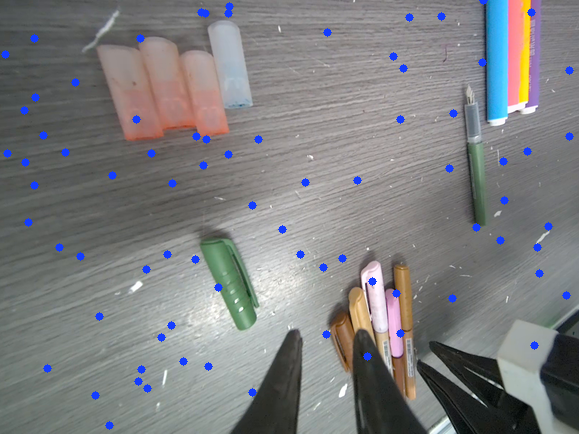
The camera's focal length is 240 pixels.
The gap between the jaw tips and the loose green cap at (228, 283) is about 7.3cm.
